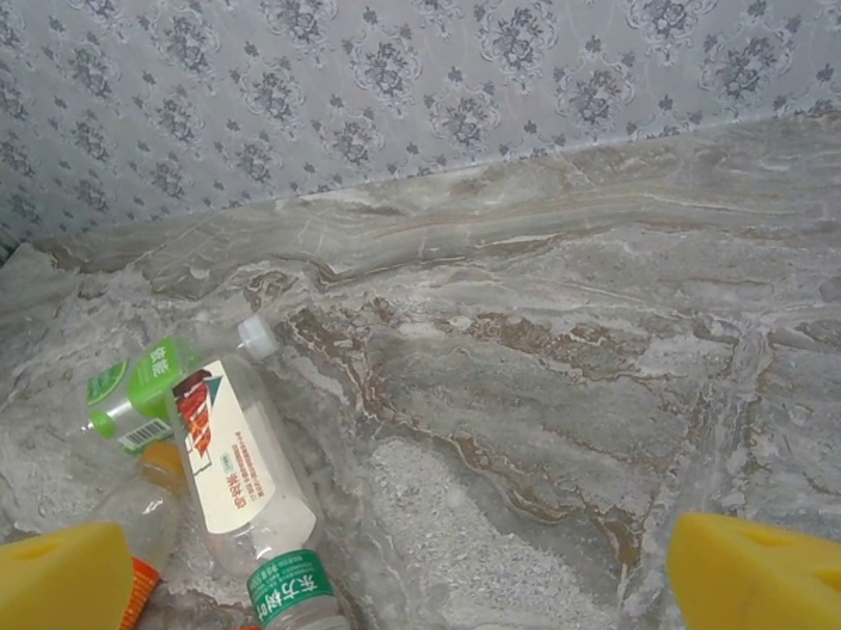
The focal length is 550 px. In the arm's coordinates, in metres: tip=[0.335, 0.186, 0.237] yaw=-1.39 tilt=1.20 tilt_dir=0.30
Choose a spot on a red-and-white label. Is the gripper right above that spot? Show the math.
Red-and-white label: pixel (233, 480)
Spot straight below the gripper: below the image
Offset right in the image ≈ -0.143 m
Offset up in the image ≈ 0.111 m
Image right, in the arm's axes = (cos(yaw), sin(yaw)) = (cos(-1.39), sin(-1.39)) = (0.180, -0.984)
Image up, in the arm's axes = (-sin(yaw), cos(yaw)) = (0.984, 0.180)
Move = offset right * image right + offset up * image up = -0.143 * (0.180, -0.984) + 0.111 * (0.984, 0.180) = (0.083, 0.161) m
Goal = tip + move = (0.335, 0.186) + (0.083, 0.161) = (0.418, 0.347) m
Distance to move = sqrt(0.083^2 + 0.161^2) = 0.181 m
Lined up (within 0.02 m)? 0.181 >= 0.02, so no
